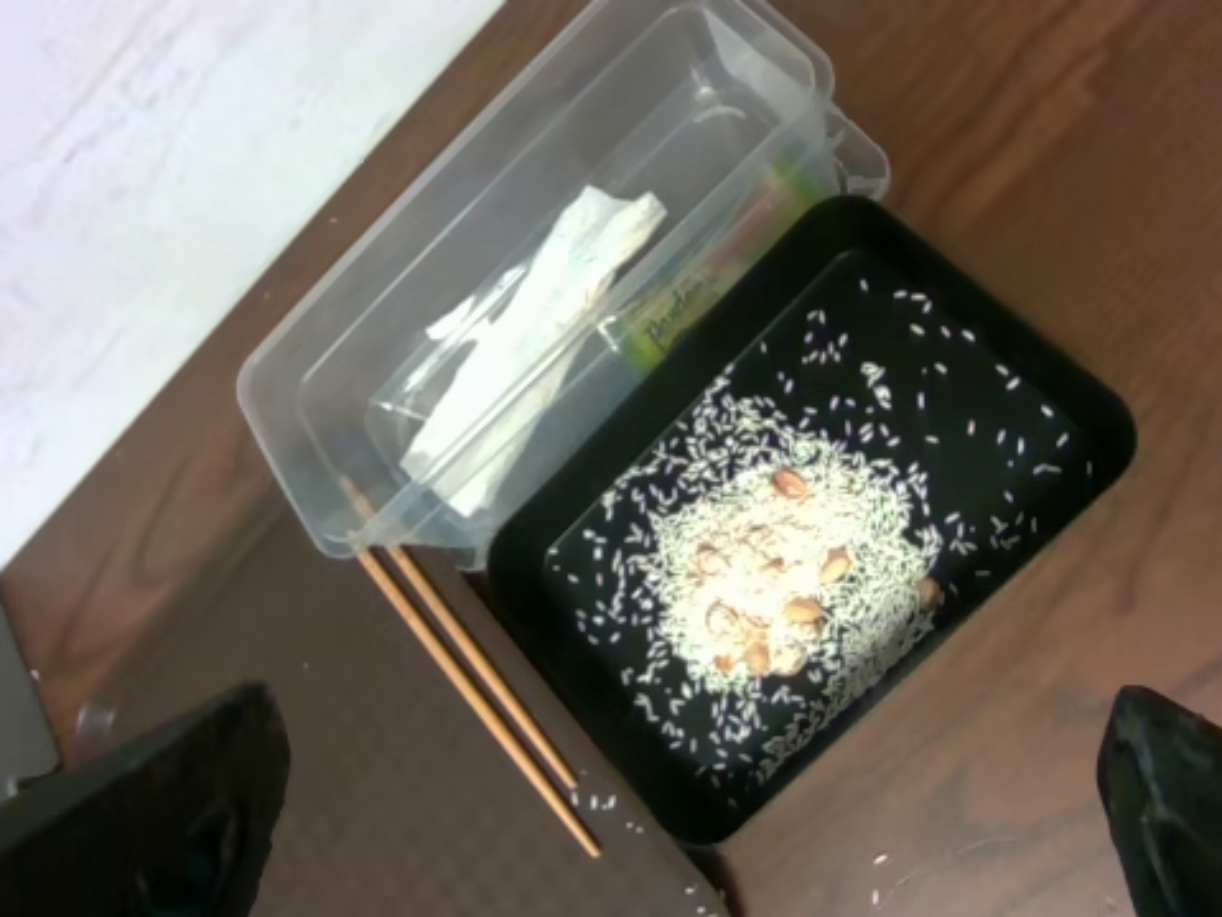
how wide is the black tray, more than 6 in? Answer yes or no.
Yes.
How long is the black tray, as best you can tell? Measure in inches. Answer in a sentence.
The overall length of the black tray works out to 11.3 in.
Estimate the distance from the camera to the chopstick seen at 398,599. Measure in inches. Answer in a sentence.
The chopstick seen at 398,599 has a depth from the camera of 19.0 in.
